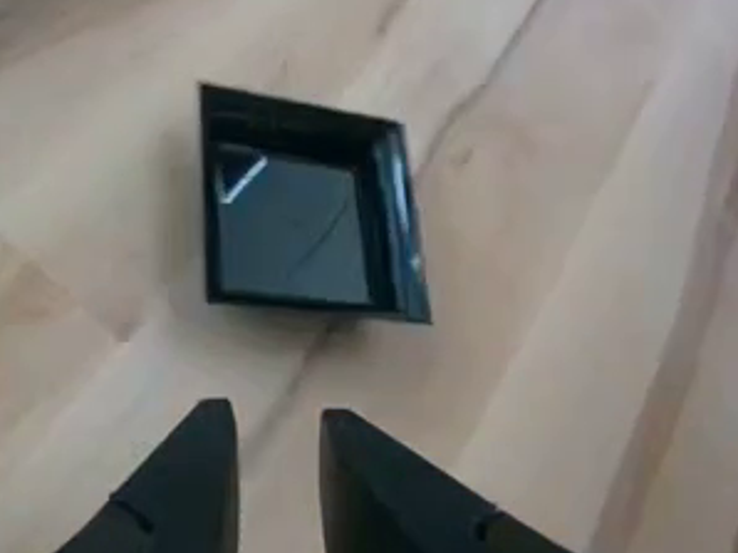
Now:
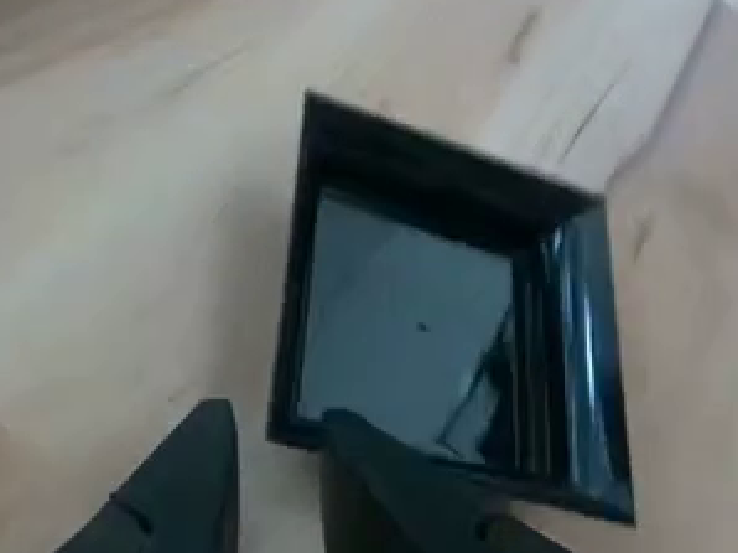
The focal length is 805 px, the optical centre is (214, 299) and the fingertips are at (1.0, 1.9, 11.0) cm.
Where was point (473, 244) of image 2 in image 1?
[325, 163]
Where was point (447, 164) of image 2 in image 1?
[303, 117]
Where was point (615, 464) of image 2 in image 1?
[420, 290]
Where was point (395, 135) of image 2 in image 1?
[264, 102]
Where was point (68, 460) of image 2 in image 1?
[74, 290]
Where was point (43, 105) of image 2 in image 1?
[55, 68]
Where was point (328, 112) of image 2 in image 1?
[216, 92]
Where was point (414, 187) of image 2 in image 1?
[283, 131]
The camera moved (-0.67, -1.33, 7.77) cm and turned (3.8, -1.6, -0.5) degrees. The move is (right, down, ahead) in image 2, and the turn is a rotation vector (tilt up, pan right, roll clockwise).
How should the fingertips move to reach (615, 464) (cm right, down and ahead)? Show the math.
In image 1: (420, 290)
Lens distortion: small
With the camera's turn undone = (420, 290) rotated by (-3.8, 1.6, 0.5) degrees = (444, 345)
Parallax in x = 444 - 615 = -171 px
Pixels from centre = 444 - 214 = 230 px
Depth = (focal length * move right - pixels from centre * move ahead) / parallax = (805 * (-0.67) - 230 * 7.77) / (-171) = (-539.35 - 1787.1) / (-171) = -2326.45 / (-171) = 13.6 cm
Right of the camera = (x - centre x) * depth / focal length = (615 - 214) * 13.6 / 805 = 6.8 cm
Down from the camera = (y - centre y) * depth / focal length = (464 - 299) * 13.6 / 805 = 2.8 cm
Offset = (right, down, depth) - fingertips = (6.8, 2.8, 13.6) - (1.0, 1.9, 11.0) = (5.8, 0.9, 2.6) cm
Between the fingers? no
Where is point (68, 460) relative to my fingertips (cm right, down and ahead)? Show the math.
In image 1: (74, 290)
Lens distortion: small
With the camera's turn undone = (74, 290) rotated by (-3.8, 1.6, 0.5) degrees = (97, 342)
Parallax in y = 342 - 460 = -118 px
Pixels from centre = 342 - 299 = 43 px
Depth = (focal length * move down - pixels from centre * move ahead) / parallax = (805 * (-1.33) - 43 * 7.77) / (-118) = (-1070.65 - 334.11) / (-118) = -1404.76 / (-118) = 11.9 cm
Right of the camera = (x - centre x) * depth / focal length = (68 - 214) * 11.9 / 805 = -2.2 cm
Down from the camera = (y - centre y) * depth / focal length = (460 - 299) * 11.9 / 805 = 2.4 cm
Offset = (right, down, depth) - fingertips = (-2.2, 2.4, 11.9) - (1.0, 1.9, 11.0) = (-3.2, 0.5, 0.9) cm
Between the fingers? maybe
